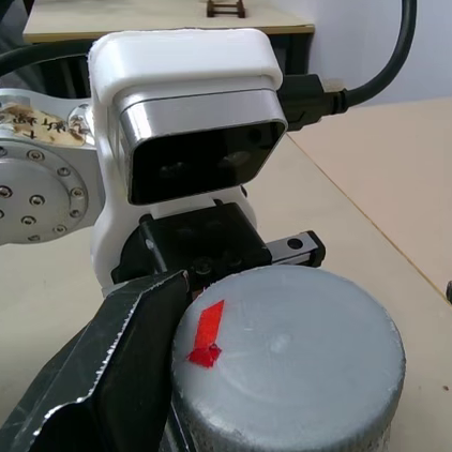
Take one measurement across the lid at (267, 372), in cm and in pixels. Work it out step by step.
Real size: about 4.2 cm
Edge pixels: (171, 362), (401, 387)
Apparent size = sqrt((401 - 171)^2 + (387 - 362)^2) = 231 px
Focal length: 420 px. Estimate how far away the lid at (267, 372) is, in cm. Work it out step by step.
Depth = focal length * real size / apparent size = 420 * 4.2 / 231 = 7.6 cm
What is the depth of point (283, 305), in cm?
8.9
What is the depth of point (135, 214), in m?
0.143
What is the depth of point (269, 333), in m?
0.085
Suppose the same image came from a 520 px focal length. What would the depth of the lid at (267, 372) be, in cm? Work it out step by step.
Depth = focal length * real size / apparent size = 520 * 4.2 / 231 = 9.5 cm
